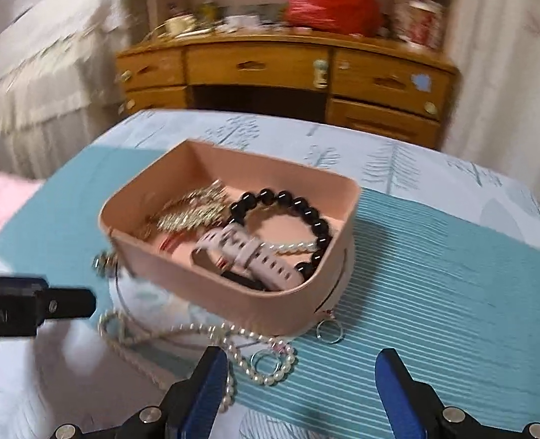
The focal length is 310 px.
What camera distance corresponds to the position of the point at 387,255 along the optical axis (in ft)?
0.743

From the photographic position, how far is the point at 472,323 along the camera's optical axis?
0.170 m

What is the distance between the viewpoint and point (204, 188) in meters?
0.285

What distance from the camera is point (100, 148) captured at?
391 mm

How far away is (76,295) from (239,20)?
1288 millimetres

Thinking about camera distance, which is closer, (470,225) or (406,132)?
(470,225)

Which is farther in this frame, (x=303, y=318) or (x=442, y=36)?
(x=442, y=36)

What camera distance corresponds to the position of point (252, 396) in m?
0.151

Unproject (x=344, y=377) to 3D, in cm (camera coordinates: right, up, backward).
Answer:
(4.3, -9.1, -15.7)

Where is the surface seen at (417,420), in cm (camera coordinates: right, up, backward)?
(3.7, -5.0, -5.8)

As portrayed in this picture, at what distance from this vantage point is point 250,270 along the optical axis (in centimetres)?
16.6

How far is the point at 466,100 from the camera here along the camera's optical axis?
63.7 cm

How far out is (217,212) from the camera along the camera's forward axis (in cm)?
25.7

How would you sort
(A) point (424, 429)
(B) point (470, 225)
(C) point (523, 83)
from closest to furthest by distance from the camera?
(A) point (424, 429) → (B) point (470, 225) → (C) point (523, 83)

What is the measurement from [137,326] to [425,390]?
0.588ft

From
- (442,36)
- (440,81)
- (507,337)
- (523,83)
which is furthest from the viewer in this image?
(442,36)

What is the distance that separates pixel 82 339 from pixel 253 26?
47.83 inches

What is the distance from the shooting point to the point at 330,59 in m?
0.846

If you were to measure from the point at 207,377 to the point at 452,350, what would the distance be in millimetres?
158

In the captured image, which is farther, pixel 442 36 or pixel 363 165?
pixel 442 36

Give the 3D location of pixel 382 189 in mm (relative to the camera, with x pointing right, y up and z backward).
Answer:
(109, 32, -288)

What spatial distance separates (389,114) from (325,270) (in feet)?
2.808

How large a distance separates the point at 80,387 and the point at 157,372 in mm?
54
